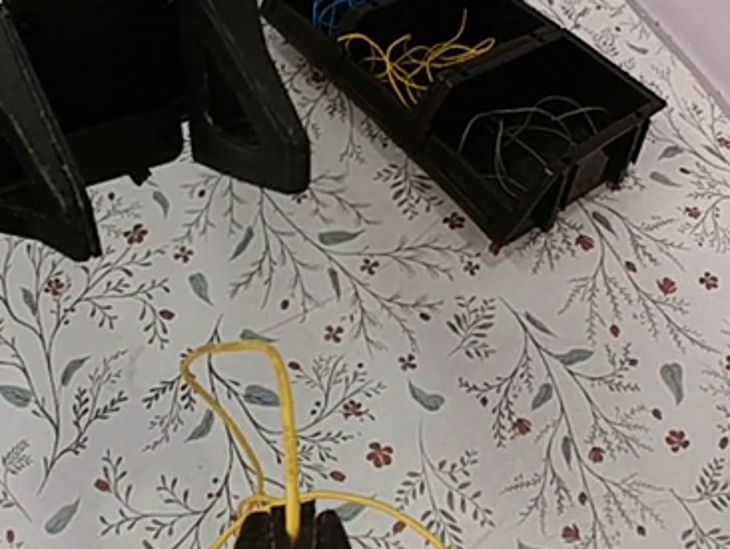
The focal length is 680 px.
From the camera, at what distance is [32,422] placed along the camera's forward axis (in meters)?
0.415

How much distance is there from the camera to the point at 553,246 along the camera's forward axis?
51.4 centimetres

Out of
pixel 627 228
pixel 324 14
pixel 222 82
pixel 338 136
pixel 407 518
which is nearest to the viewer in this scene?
pixel 222 82

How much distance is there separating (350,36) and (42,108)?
45.1cm

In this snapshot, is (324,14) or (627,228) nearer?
(627,228)

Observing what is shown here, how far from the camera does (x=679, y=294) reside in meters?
0.489

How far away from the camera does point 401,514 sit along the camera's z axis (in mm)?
396

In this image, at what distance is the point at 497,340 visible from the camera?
0.467 m

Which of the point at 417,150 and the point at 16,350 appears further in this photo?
the point at 417,150

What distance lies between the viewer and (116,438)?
41.4cm

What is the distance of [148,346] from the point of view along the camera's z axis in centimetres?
45.5

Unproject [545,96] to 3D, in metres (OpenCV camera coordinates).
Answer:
(0.166, -0.156, 0.587)

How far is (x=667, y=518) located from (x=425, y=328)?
0.210 meters

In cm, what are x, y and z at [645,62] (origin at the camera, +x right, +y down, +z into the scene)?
(30.2, -21.4, 65.6)

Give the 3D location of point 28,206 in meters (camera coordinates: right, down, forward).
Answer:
(-0.082, -0.015, 0.152)

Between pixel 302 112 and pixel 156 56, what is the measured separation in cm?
41.3

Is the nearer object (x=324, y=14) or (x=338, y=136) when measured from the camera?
(x=338, y=136)

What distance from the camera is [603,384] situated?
1.464 feet

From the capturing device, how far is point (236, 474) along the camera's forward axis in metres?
0.407

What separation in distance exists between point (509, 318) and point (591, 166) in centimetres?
13.8

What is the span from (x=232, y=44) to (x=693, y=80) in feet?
2.071

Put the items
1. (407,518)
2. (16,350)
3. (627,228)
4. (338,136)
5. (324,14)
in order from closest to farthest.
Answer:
(407,518) < (16,350) < (627,228) < (338,136) < (324,14)

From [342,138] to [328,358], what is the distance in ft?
0.698
